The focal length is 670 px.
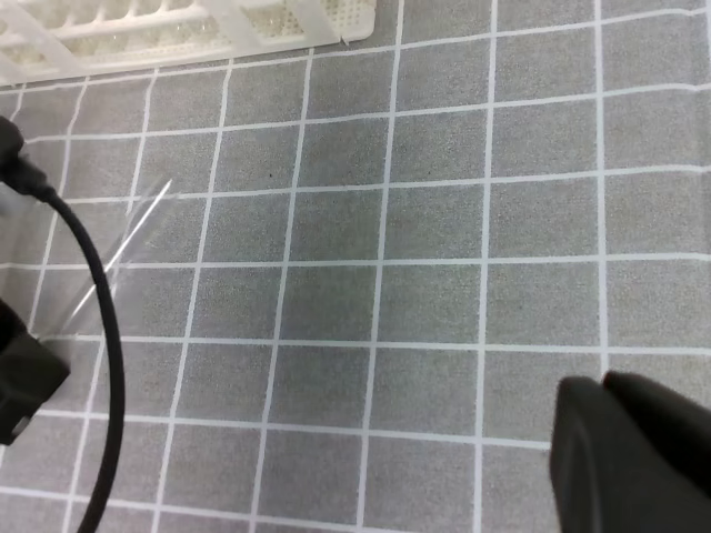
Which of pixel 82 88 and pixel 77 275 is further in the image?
pixel 82 88

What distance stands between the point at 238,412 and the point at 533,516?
13.5cm

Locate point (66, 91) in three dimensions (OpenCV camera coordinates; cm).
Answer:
(-16.7, -11.7, 41.0)

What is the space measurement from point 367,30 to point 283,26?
0.044 m

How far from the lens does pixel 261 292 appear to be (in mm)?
328

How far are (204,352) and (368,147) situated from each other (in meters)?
0.129

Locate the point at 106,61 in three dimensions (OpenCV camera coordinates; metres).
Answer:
(-0.139, -0.131, 0.398)

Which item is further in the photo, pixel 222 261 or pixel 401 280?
pixel 222 261

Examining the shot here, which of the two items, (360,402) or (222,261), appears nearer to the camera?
(360,402)

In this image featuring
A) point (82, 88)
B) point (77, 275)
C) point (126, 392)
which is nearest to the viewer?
point (126, 392)

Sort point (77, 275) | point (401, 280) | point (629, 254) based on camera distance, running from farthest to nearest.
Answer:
point (77, 275) > point (401, 280) > point (629, 254)

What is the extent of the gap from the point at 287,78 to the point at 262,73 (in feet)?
0.051

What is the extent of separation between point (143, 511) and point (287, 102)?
214mm

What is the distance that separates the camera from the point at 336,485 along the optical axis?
0.944 ft

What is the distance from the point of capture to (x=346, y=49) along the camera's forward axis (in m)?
0.356

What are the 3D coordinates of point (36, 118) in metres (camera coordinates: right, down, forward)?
(-0.185, -0.101, 0.410)

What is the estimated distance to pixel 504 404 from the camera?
0.909 ft

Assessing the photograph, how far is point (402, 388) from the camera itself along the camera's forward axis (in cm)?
29.2

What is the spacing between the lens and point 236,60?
1.238ft

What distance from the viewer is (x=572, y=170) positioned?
0.299m

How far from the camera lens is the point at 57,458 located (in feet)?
1.094

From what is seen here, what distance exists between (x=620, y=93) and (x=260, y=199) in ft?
0.576

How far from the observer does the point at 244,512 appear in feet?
0.971
